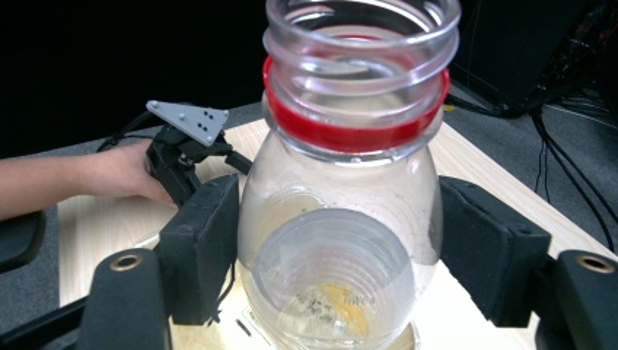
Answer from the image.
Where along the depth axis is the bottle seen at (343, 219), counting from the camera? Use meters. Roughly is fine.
Around 0.07 m.
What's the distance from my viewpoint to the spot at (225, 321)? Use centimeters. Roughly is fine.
Around 32 cm.
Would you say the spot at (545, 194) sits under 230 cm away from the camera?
Yes.
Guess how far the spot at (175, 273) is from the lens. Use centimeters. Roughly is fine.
Around 7 cm.
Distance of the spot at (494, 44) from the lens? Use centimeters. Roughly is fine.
Around 154 cm.
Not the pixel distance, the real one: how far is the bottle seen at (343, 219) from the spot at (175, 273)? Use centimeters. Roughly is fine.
Around 4 cm.
